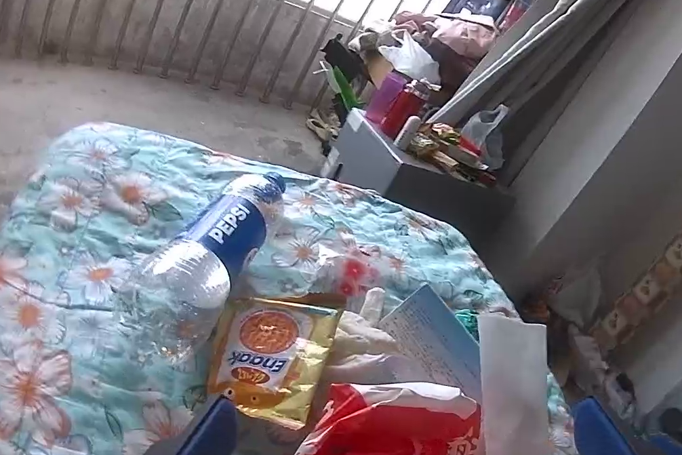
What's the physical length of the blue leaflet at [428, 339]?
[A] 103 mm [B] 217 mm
A

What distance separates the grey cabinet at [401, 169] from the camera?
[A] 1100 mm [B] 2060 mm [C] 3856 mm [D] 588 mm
A

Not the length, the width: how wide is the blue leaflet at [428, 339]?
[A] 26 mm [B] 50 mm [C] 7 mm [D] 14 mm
B

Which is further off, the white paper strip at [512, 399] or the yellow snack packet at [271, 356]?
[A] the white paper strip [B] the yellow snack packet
A

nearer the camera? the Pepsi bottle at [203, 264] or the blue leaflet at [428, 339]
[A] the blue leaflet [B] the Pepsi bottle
B

